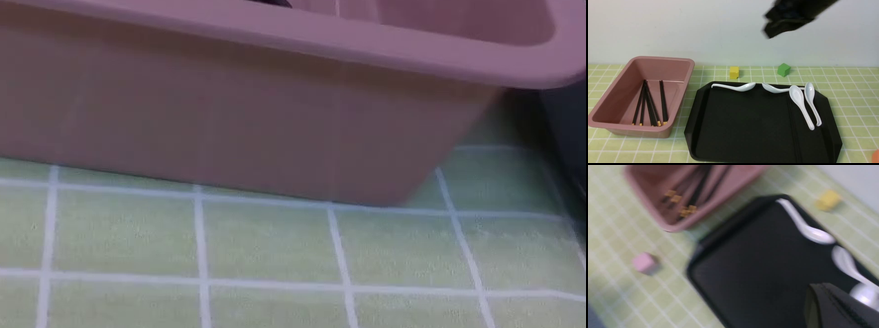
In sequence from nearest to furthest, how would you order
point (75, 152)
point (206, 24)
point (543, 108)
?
point (206, 24) → point (75, 152) → point (543, 108)

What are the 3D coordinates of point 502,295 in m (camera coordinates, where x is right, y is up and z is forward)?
(0.074, -0.047, 0.316)

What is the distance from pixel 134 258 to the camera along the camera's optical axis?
0.291m

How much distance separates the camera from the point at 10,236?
0.286 metres

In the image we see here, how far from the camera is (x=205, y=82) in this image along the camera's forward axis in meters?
0.270

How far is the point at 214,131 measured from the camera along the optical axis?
29.2cm

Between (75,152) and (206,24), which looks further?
(75,152)

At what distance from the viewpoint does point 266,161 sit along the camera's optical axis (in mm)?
306

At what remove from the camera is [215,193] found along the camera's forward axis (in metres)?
0.321

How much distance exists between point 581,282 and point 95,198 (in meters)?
0.179

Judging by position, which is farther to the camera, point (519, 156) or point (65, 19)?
point (519, 156)

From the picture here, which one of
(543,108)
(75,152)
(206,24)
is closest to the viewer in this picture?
(206,24)

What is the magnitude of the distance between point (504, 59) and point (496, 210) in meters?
0.107

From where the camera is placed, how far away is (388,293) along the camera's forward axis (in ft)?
1.000

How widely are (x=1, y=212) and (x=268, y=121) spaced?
9.3 cm

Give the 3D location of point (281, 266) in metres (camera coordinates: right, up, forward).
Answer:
(-0.004, -0.035, 0.303)

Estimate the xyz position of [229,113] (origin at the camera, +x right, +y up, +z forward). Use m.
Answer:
(-0.020, 0.016, 0.282)

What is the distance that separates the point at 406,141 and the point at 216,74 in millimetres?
68

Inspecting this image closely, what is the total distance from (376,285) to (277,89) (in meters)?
0.080

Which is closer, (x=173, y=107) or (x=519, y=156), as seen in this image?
(x=173, y=107)

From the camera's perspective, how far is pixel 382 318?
0.971ft

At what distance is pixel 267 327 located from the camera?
11.12 inches

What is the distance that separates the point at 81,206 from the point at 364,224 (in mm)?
101
